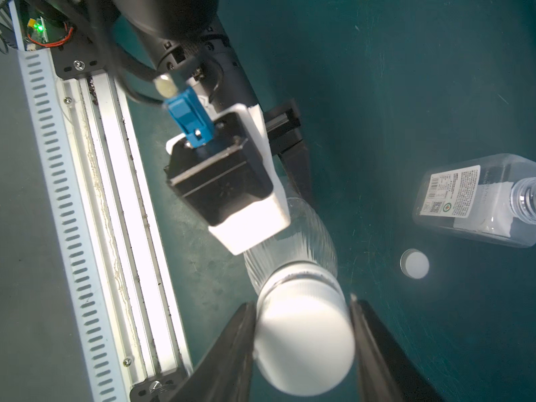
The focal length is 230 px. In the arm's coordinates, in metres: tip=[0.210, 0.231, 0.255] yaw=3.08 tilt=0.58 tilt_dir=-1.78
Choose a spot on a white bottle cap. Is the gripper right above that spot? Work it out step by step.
White bottle cap: pixel (303, 334)
Spot straight below the gripper: (310, 318)
Gap right in the picture ≈ -0.004 m
Gap up in the picture ≈ -0.001 m
Picture right, in the arm's axes = (cos(yaw), sin(yaw)) = (cos(3.08), sin(3.08)) = (-0.998, 0.062)
Picture up, in the arm's axes = (-sin(yaw), cos(yaw)) = (-0.062, -0.998)
Move = gap right × picture right + gap up × picture up = -0.004 × (-0.998, 0.062) + (-0.001) × (-0.062, -0.998) = (0.004, 0.001) m
New position = tip + move = (0.210, 0.231) + (0.004, 0.001) = (0.214, 0.232) m
Distance to move = √(0.004² + 0.001²) = 0.004 m
Lined up (within 0.02 m)? 0.004 < 0.02, so yes
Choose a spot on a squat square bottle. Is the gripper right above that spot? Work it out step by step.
Squat square bottle: pixel (480, 202)
Spot straight below the gripper: (310, 318)
Gap right in the picture ≈ 0.199 m
Gap up in the picture ≈ 0.053 m
Picture right, in the arm's axes = (cos(yaw), sin(yaw)) = (cos(3.08), sin(3.08)) = (-0.998, 0.062)
Picture up, in the arm's axes = (-sin(yaw), cos(yaw)) = (-0.062, -0.998)
Move = gap right × picture right + gap up × picture up = 0.199 × (-0.998, 0.062) + 0.053 × (-0.062, -0.998) = (-0.202, -0.041) m
New position = tip + move = (0.210, 0.231) + (-0.202, -0.041) = (0.008, 0.190) m
Distance to move = √((-0.202)² + (-0.041)²) = 0.206 m
Lined up (within 0.02 m)? 0.206 ≥ 0.02, so no
